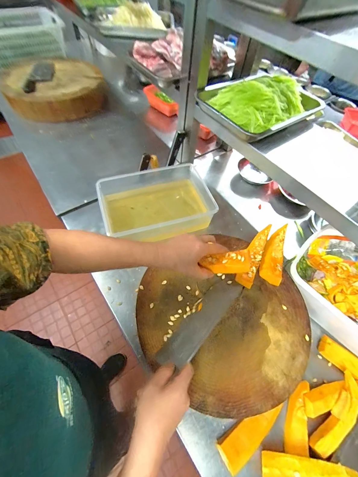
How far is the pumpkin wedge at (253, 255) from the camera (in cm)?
53.3
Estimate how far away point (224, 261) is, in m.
0.402
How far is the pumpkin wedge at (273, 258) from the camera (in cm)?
54.7
